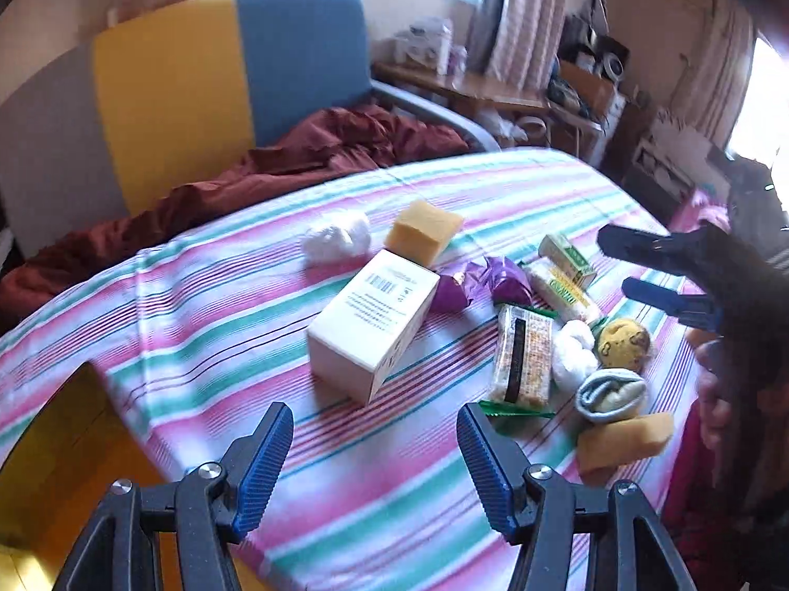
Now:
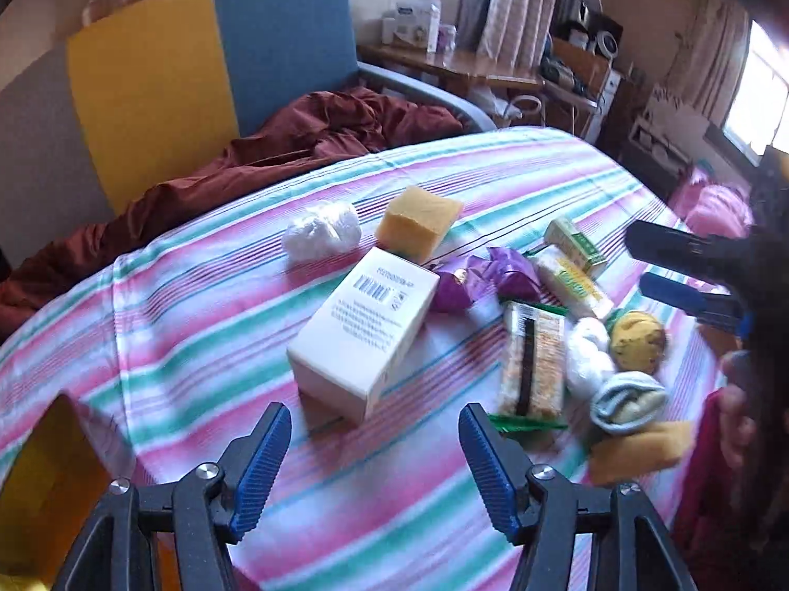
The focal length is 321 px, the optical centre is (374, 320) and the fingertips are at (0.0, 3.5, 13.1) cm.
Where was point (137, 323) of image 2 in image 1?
[160, 309]
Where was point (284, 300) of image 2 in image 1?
[300, 294]
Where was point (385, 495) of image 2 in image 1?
[387, 468]
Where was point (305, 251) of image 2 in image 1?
[321, 253]
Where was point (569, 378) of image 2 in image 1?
[556, 371]
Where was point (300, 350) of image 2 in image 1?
[317, 330]
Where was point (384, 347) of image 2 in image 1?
[390, 332]
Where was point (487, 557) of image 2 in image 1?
[480, 531]
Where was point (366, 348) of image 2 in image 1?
[375, 331]
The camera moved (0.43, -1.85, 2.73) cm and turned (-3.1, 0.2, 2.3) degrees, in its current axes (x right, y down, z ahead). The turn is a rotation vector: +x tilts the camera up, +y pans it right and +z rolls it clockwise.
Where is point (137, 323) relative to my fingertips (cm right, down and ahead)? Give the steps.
Match in image 1: (160, 309)
Lens distortion: large, but it has little effect on this depth
With the camera's turn undone = (160, 309) rotated by (3.1, -0.2, -2.3) degrees = (157, 300)
Disparity in y = 300 - 323 = -23 px
Pixels from centre = 300 - 320 = -20 px
Depth = (focal length * move down - pixels from centre * move ahead) / disparity = (321 * (-1.85) - (-20) * 2.73) / (-23) = (-593.85 - (-54.6)) / (-23) = -539.25 / (-23) = 23.4 cm
Right of the camera: about -21.6 cm
Down from the camera: about 0.3 cm
Offset = (right, down, depth) - fingertips = (-21.6, 0.3, 23.4) - (0.0, 3.5, 13.1) = (-21.6, -3.2, 10.3) cm
Is that point where the fingertips would close? no
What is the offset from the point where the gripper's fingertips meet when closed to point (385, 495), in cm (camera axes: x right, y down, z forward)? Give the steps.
Match in image 1: (387, 468)
Lens distortion: too large to triangulate
Depth: about 16.9 cm
Right of the camera: about 0.6 cm
Down from the camera: about 10.3 cm
Offset = (right, down, depth) - fingertips = (0.6, 10.3, 16.9) - (0.0, 3.5, 13.1) = (0.6, 6.8, 3.8) cm
Is that point where the fingertips would close? no
